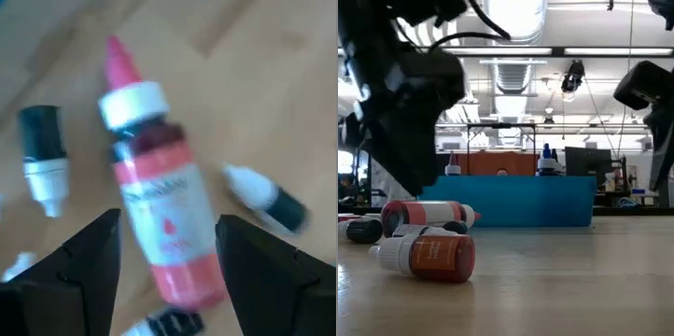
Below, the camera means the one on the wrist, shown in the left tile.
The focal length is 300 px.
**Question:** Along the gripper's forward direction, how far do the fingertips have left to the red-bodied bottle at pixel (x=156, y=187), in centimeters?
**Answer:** 3.1

